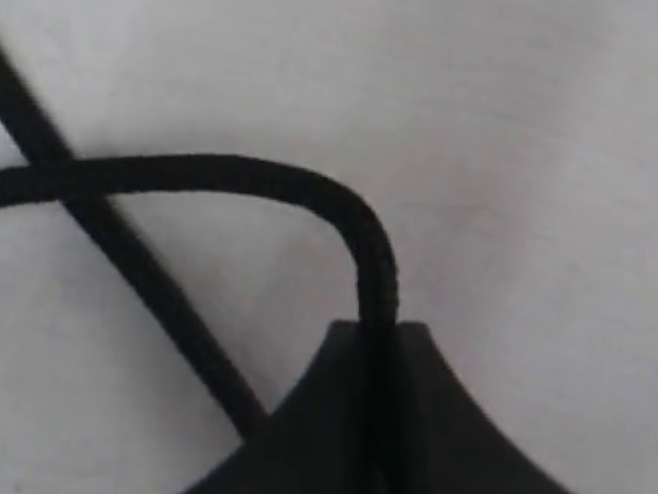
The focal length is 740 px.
The depth of the spot at pixel (x=400, y=234) is 0.15 m.
The spot at pixel (x=651, y=221) is at a depth of 0.17 m.
The camera is separated from the spot at pixel (x=132, y=389) by 0.15 m.
The estimated depth of the spot at pixel (x=561, y=289) from the camera is 0.16 m.
The depth of the spot at pixel (x=21, y=428) is 0.15 m.
